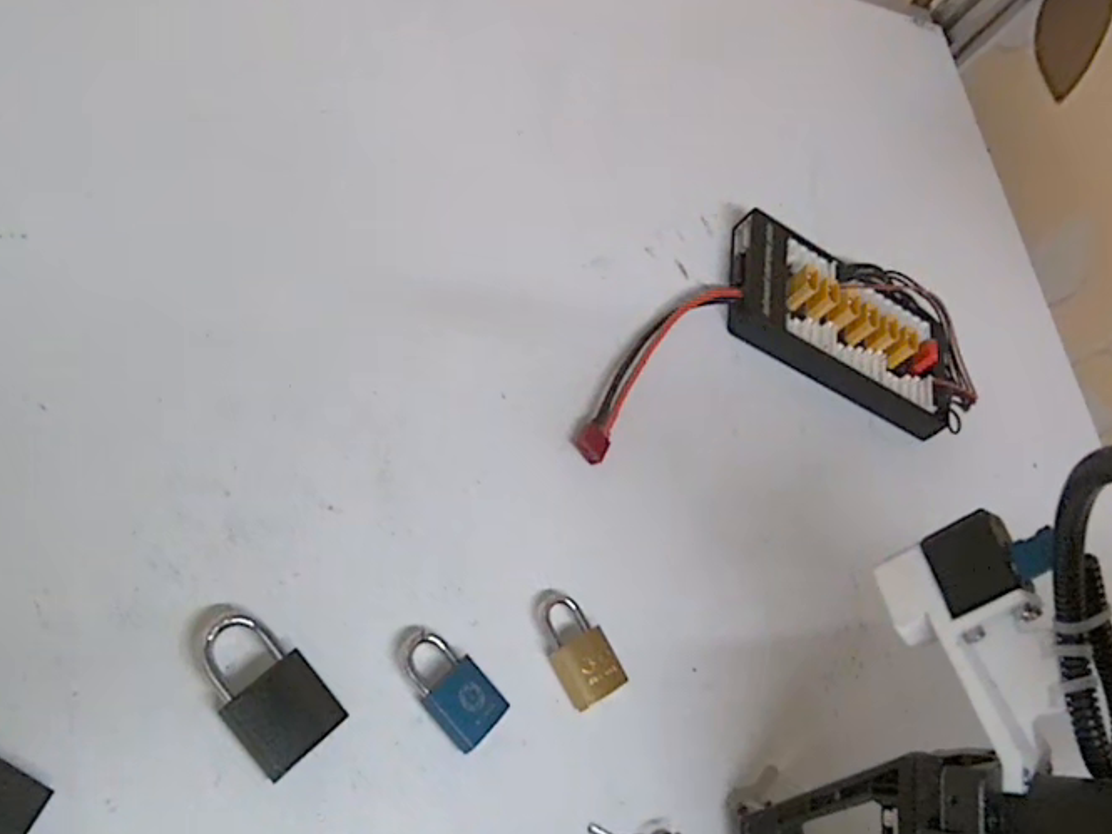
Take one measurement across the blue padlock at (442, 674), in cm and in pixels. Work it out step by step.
Physical size ≈ 4.4 cm
Edge pixels: (408, 633), (487, 730)
Size in pixels = √((487 − 408)² + (730 − 633)²) = 125 px
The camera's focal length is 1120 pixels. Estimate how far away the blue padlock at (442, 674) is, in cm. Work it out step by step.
Depth = focal length × physical size / size in pixels = 1120 × 4.4 / 125 = 39.4 cm
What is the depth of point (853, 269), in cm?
59.3
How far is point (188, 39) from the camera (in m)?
0.445
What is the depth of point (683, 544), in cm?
49.1
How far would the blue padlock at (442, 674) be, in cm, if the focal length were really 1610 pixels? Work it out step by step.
Depth = focal length × physical size / size in pixels = 1610 × 4.4 / 125 = 56.7 cm
